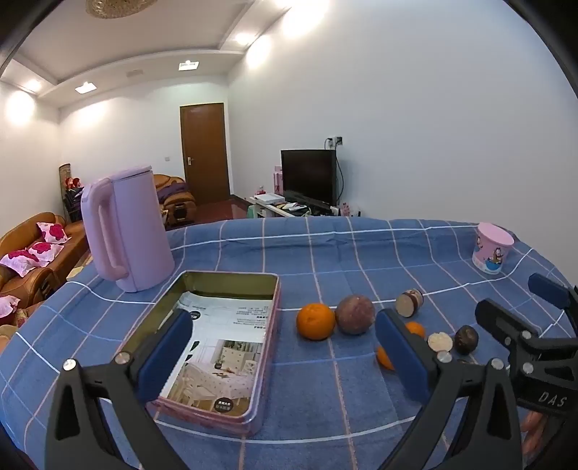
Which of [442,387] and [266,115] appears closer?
[442,387]

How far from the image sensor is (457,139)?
77.4 centimetres

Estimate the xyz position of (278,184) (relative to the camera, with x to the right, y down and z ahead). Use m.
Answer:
(-0.049, -0.688, 2.358)

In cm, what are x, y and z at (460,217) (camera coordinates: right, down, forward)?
(94.9, -16.1, 88.9)

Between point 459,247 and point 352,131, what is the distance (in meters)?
1.36

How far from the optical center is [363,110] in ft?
4.15

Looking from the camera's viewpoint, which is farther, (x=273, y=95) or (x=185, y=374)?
(x=273, y=95)

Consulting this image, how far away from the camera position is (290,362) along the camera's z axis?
21.5 cm

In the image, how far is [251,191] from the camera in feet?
11.27

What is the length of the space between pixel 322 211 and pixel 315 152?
483 millimetres

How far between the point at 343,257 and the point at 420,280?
0.15 metres

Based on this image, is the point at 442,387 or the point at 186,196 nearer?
the point at 442,387

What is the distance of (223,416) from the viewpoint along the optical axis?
119 millimetres

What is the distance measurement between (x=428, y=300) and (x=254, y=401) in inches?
11.34

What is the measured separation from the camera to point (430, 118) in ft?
2.85

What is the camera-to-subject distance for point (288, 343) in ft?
0.79

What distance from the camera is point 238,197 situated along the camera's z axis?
4.08 meters
